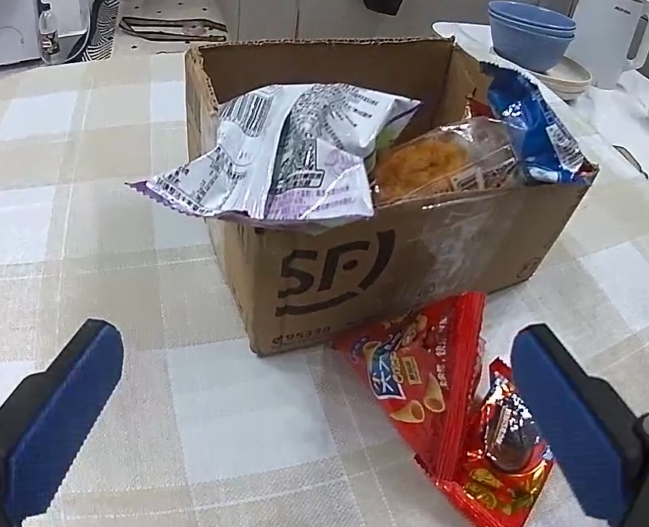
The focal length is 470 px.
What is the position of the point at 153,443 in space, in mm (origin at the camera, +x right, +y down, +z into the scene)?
(-104, 115, 264)

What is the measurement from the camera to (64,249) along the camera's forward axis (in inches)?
13.77

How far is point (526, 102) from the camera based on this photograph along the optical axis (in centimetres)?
25.0

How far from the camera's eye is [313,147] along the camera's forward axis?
200 mm

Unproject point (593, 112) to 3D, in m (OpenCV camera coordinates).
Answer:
(0.634, -0.329, 0.922)

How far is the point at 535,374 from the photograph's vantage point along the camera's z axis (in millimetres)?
103

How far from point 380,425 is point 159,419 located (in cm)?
14.2

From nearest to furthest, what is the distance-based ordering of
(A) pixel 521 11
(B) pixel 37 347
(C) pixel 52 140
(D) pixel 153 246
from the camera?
(B) pixel 37 347
(D) pixel 153 246
(C) pixel 52 140
(A) pixel 521 11

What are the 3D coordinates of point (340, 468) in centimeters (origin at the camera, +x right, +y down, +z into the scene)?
(1.0, 12.9, 27.4)

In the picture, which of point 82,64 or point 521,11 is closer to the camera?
point 82,64

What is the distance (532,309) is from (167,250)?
313mm

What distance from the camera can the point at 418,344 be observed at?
0.253 m

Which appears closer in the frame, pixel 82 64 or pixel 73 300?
pixel 73 300

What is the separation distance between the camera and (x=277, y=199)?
0.191 metres

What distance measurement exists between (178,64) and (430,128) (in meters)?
0.365

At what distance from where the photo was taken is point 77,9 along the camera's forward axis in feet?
5.356

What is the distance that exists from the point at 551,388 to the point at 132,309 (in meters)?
0.300

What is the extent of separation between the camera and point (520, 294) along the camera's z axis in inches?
15.29

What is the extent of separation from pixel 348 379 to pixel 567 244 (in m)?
0.281

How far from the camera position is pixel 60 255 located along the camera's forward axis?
346 millimetres

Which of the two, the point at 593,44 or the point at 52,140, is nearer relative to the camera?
the point at 52,140

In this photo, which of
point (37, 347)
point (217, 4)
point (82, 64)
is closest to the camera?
point (37, 347)

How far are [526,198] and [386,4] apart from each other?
152.8cm
